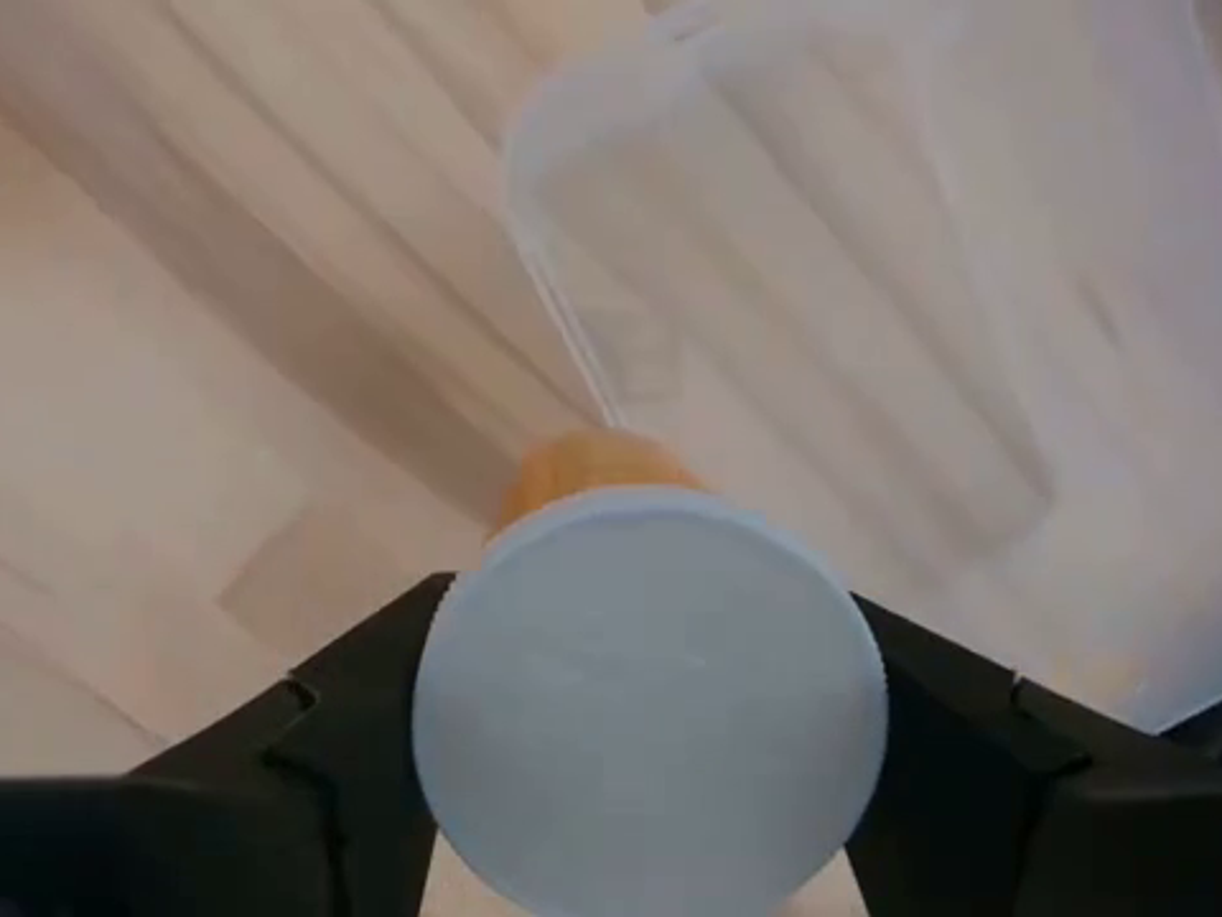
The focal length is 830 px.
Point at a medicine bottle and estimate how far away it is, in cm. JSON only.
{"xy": [645, 694], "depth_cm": 7.5}
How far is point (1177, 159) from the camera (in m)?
0.249
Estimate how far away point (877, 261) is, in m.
0.246
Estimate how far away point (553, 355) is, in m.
0.243
